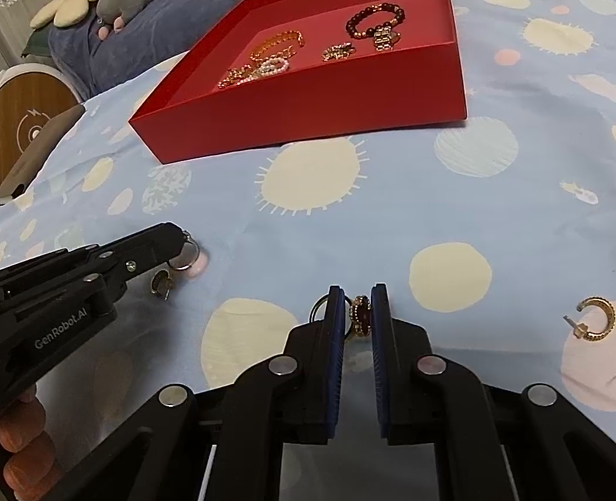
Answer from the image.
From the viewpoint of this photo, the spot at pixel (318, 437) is 72mm away.
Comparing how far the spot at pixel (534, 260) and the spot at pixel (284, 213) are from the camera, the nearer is the spot at pixel (534, 260).
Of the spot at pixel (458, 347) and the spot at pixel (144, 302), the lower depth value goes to the spot at pixel (458, 347).
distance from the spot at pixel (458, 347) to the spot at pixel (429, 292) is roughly 27mm
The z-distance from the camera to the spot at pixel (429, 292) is 142mm.
